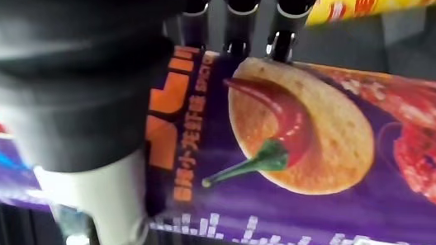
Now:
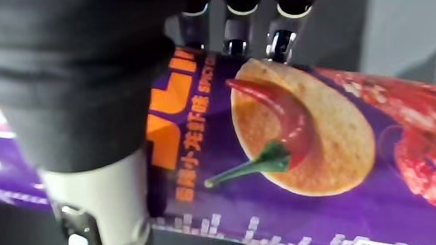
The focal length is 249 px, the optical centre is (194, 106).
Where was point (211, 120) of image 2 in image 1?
moved
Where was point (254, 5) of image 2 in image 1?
on the gripper
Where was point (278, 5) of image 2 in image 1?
on the gripper
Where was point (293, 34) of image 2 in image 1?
on the gripper
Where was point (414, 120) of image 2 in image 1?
moved
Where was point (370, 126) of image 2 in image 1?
moved
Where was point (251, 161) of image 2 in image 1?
moved
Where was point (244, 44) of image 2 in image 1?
on the gripper
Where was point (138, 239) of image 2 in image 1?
on the gripper
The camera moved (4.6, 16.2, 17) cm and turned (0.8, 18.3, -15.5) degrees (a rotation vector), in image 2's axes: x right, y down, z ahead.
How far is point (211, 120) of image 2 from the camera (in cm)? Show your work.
Same point in image 1: it moved, so can't triangulate
Depth by eye ≈ 9.2 cm
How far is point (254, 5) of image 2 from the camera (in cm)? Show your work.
Same point in image 1: it moves with the camera, so can't triangulate
Depth by eye ≈ 12.3 cm
